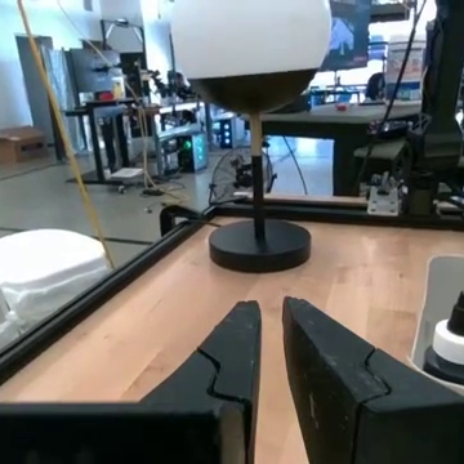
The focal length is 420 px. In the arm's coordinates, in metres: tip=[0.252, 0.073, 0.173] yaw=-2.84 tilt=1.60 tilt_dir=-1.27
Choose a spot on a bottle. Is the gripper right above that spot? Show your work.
Bottle: pixel (455, 362)
Going straight down, the gripper lands: below the image
Gap right in the image ≈ 0.113 m
Gap up in the image ≈ 0.102 m
Image right, in the arm's axes = (cos(yaw), sin(yaw)) = (cos(-2.84), sin(-2.84)) = (-0.955, -0.297)
Image up, in the arm's axes = (-sin(yaw), cos(yaw)) = (0.297, -0.955)
Move = gap right * image right + gap up * image up = 0.113 * (-0.955, -0.297) + 0.102 * (0.297, -0.955) = (-0.078, -0.131) m
New position = tip + move = (0.252, 0.073) + (-0.078, -0.131) = (0.174, -0.058) m
Distance to move = sqrt((-0.078)^2 + (-0.131)^2) = 0.152 m
Lined up (within 0.02 m)? 0.152 >= 0.02, so no
